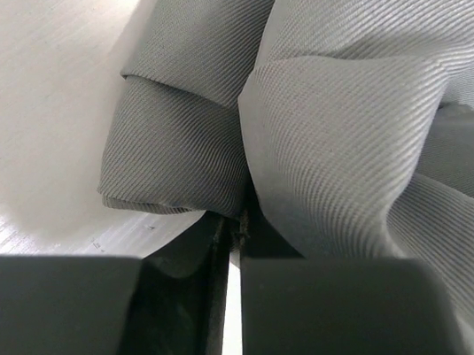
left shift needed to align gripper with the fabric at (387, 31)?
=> No
